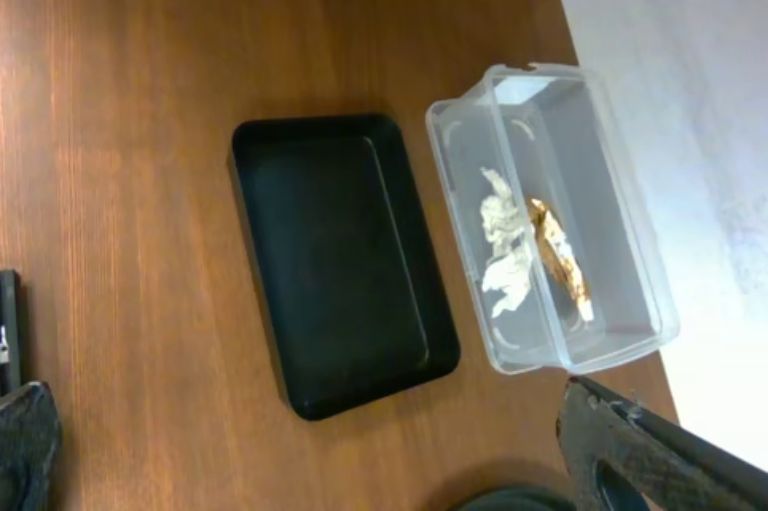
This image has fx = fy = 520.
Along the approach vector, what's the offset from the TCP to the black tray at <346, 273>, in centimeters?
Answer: 37.9cm.
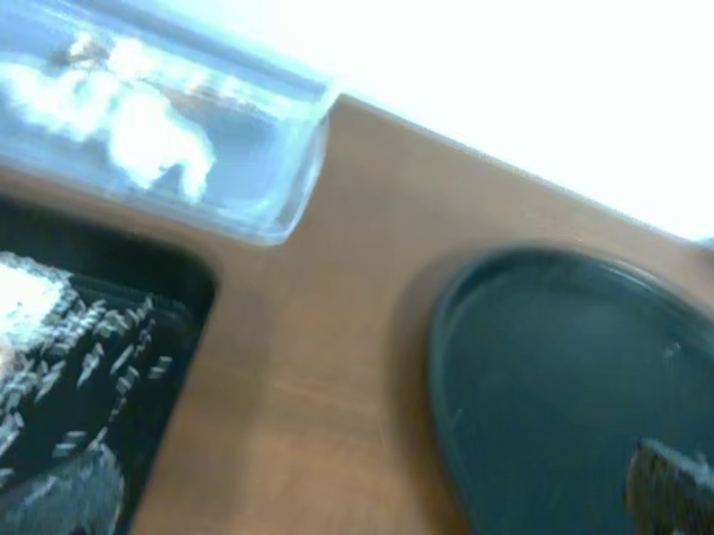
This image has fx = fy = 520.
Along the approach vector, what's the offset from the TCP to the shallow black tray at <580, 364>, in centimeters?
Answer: 24.8cm.
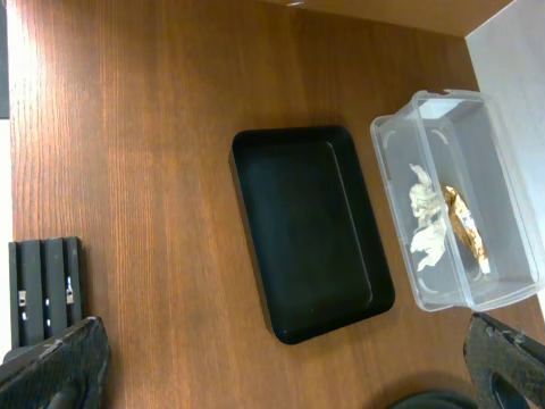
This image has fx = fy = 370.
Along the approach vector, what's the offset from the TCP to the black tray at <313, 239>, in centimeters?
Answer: 37.9cm.
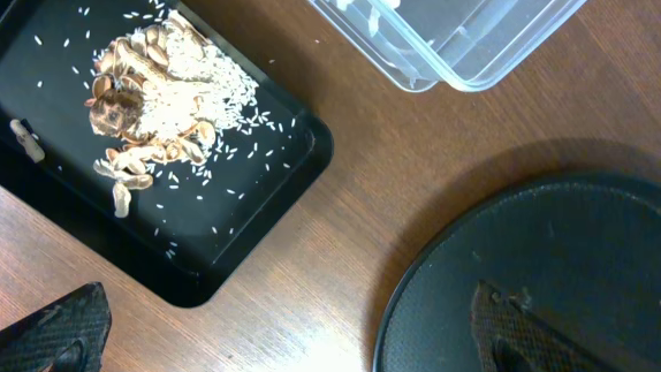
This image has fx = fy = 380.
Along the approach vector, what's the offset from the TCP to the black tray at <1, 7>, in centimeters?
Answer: 23.3cm.
